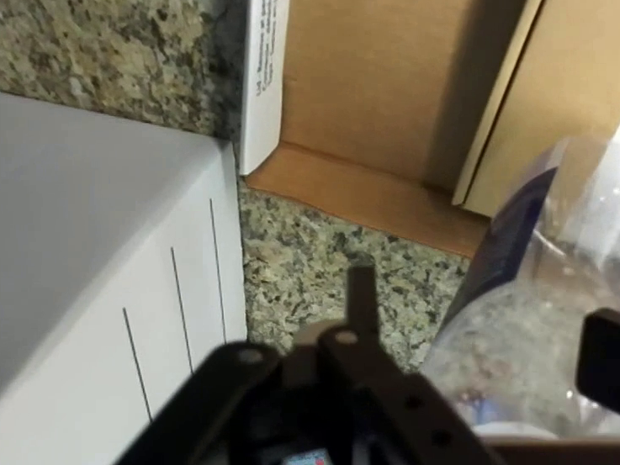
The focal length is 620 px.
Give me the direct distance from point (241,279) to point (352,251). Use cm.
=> 8.1 centimetres.
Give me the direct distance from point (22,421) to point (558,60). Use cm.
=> 24.0 centimetres.
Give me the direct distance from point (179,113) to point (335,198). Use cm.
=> 10.5 centimetres.
